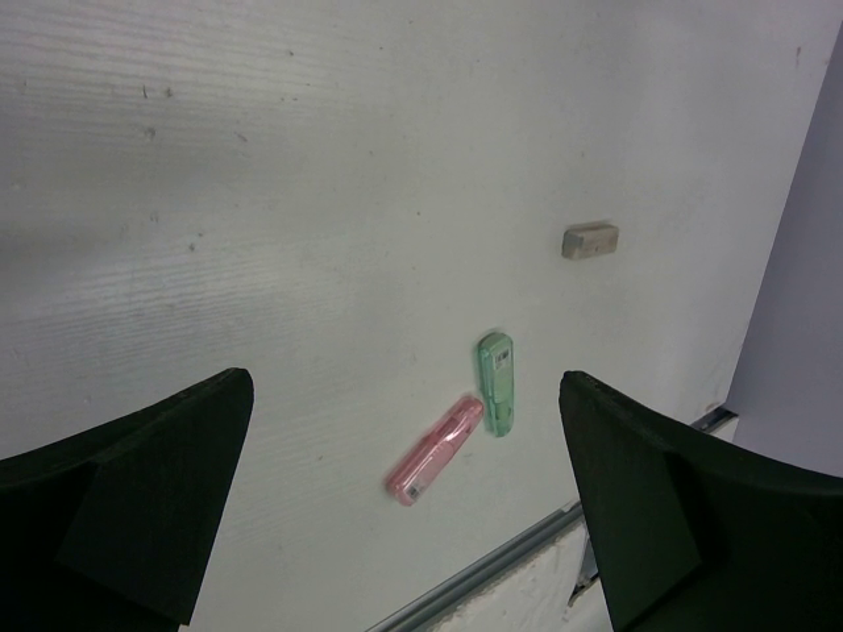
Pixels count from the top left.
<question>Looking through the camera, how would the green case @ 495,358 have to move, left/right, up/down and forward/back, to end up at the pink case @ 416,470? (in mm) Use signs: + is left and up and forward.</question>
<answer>[52, -71, -13]</answer>
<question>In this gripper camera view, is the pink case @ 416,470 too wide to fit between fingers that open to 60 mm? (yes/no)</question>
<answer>no</answer>
